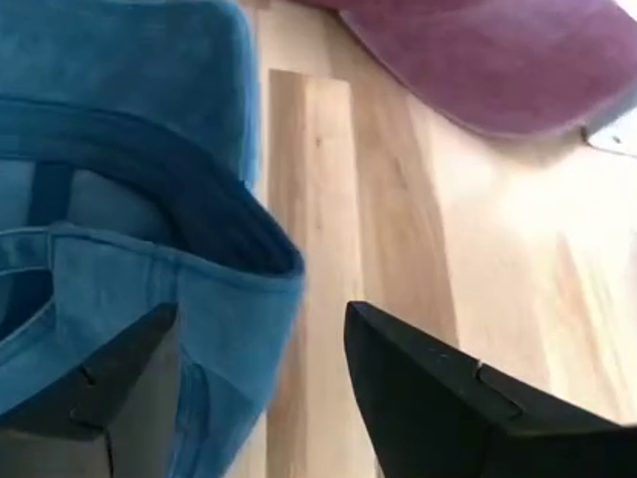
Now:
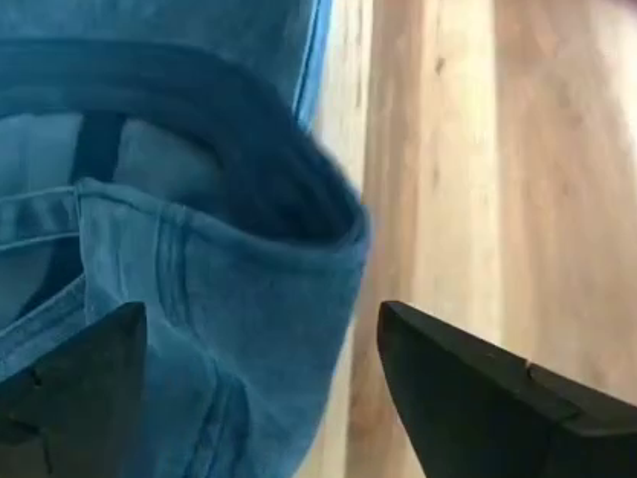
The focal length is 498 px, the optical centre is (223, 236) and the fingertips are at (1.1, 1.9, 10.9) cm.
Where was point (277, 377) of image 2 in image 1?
[242, 372]
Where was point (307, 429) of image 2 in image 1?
[259, 413]
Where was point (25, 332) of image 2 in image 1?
[4, 353]
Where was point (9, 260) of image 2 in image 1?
out of view
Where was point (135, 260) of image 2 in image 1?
[120, 289]
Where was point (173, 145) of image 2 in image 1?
[121, 194]
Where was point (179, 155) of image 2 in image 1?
[127, 202]
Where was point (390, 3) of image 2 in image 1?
[281, 91]
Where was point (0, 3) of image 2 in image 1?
out of view
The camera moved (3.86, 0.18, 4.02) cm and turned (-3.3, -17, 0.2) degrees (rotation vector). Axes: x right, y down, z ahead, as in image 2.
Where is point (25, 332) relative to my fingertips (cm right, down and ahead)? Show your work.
Match in image 1: (4, 353)
Lens distortion: small
Without the rotation = (4, 353) rotated by (3.3, 17, -0.2) degrees = (166, 316)
Shift in x = 166 - 25 = 141 px
Pixels from centre = 166 - 223 = -57 px
Depth = (focal length · move right - pixels from centre · move ahead) / shift = (498 · 3.86 - (-57) · 4.02) / 141 = (1922.28 - (-229.14)) / 141 = 2151.42 / 141 = 15.3 cm
Right of the camera = (x - centre x) · depth / focal length = (25 - 223) · 15.3 / 498 = -6.1 cm
Down from the camera = (y - centre y) · depth / focal length = (332 - 236) · 15.3 / 498 = 2.9 cm
From the fingertips = (right, down, depth) - fingertips = (-6.1, 2.9, 15.3) - (1.1, 1.9, 10.9) = (-7.2, 1.0, 4.4) cm
If I closed now, would that point be between the fingertips? no
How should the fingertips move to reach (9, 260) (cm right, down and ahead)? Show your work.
Match in image 1: out of view, so can't triangulate
Depth by eye ≈ 15.9 cm
Right of the camera = (x - centre x) · depth / focal length = (9 - 223) · 15.9 / 498 = -6.8 cm
Down from the camera = (y - centre y) · depth / focal length = (260 - 236) · 15.9 / 498 = 0.8 cm
From the fingertips = (right, down, depth) - fingertips = (-6.8, 0.8, 15.9) - (1.1, 1.9, 10.9) = (-7.9, -1.1, 5.0) cm
If I closed now, would that point be between the fingertips? no
